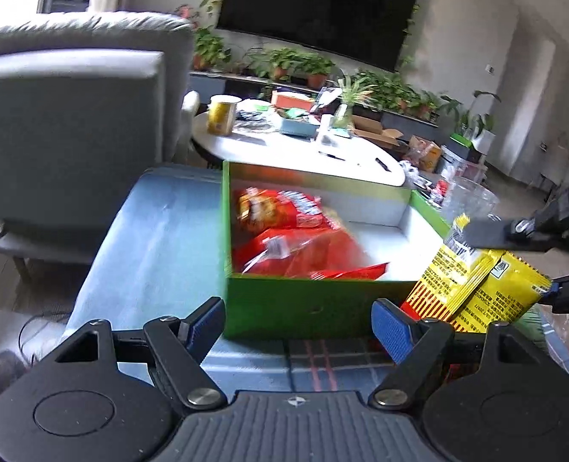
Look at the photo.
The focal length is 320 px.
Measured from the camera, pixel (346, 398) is 2.4 in away.
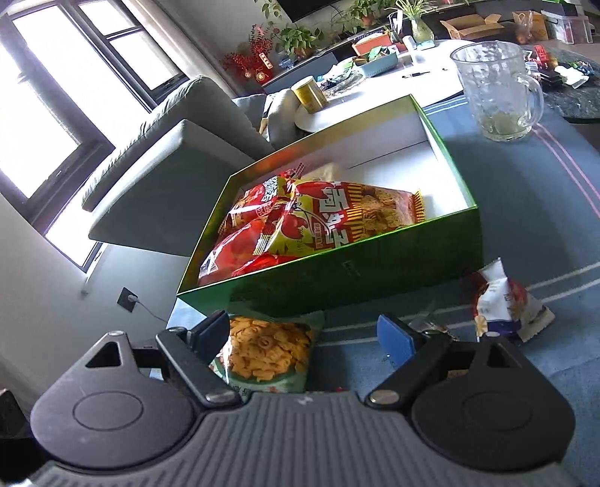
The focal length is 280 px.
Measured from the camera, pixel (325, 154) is 12.9 in away.
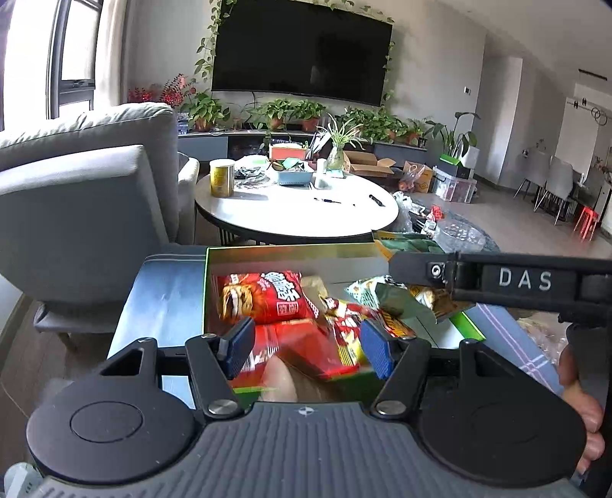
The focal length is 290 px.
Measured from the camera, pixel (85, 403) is 1.9 in away.
